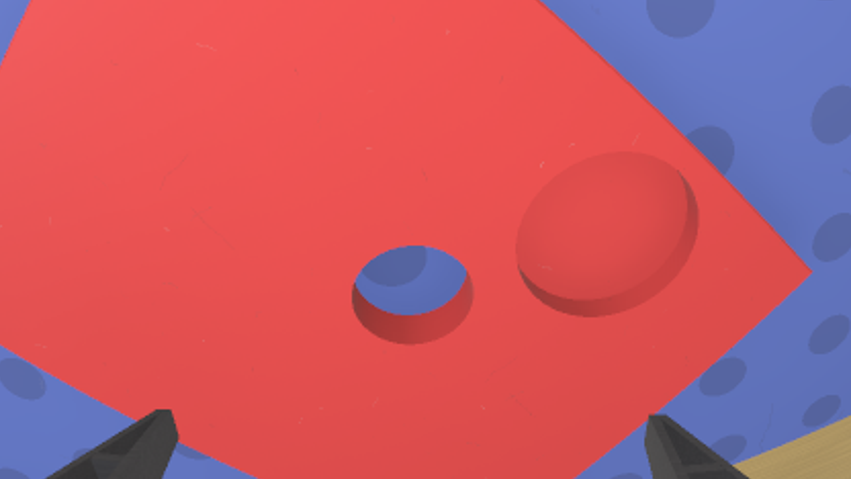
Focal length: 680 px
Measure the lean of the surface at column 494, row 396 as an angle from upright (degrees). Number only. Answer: 90
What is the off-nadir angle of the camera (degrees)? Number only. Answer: 32
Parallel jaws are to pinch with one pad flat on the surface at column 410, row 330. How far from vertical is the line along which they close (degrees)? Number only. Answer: 90
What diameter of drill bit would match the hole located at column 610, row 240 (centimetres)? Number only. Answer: 3.7
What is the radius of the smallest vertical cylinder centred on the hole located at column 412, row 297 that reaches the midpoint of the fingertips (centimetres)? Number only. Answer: 0.8
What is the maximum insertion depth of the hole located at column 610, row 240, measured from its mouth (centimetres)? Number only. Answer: 0.6
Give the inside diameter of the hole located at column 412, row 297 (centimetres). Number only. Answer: 2.3
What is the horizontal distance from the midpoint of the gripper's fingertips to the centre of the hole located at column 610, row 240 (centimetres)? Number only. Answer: 4.5
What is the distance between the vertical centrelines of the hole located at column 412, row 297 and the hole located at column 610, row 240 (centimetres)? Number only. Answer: 3.9
